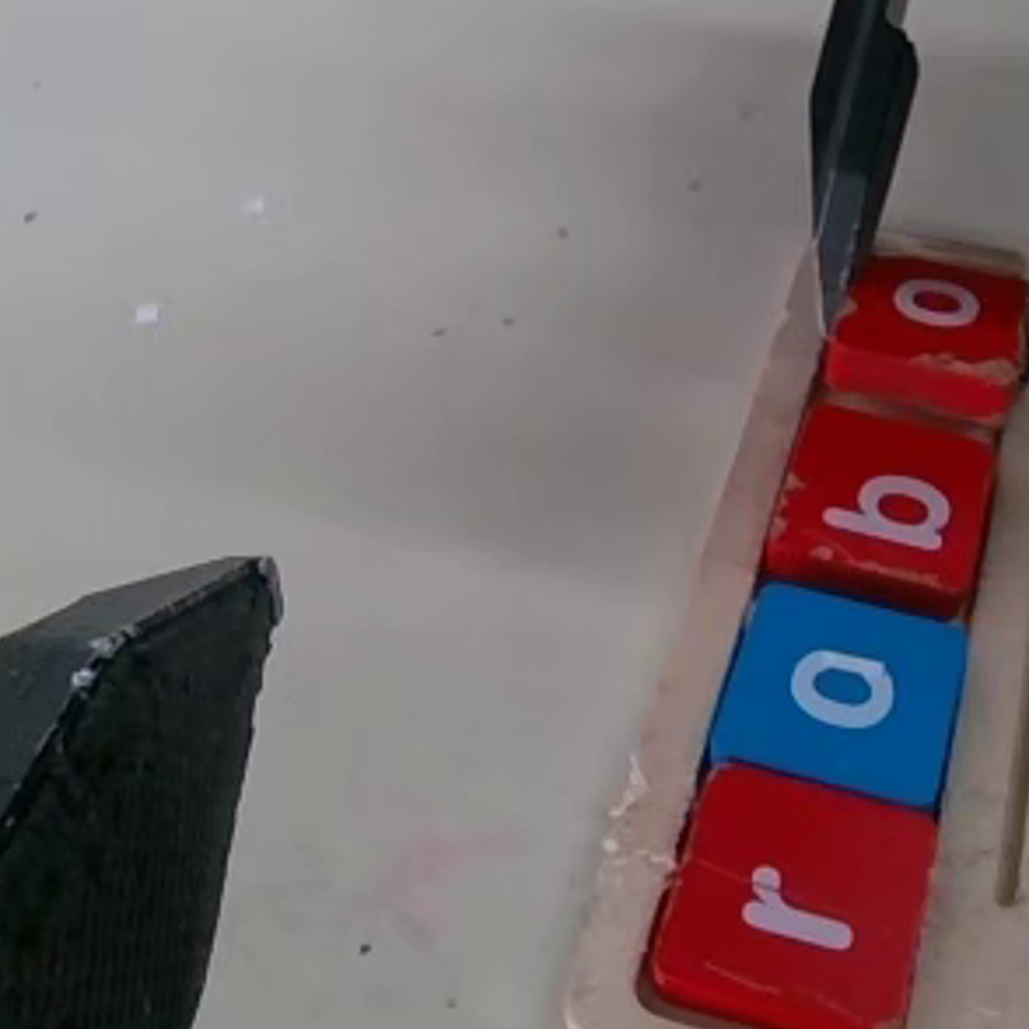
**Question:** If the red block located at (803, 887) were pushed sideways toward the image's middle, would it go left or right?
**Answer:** left

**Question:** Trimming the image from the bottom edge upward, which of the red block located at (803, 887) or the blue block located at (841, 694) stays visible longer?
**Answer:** the blue block

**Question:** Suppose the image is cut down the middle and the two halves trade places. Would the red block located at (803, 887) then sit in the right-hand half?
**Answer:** no

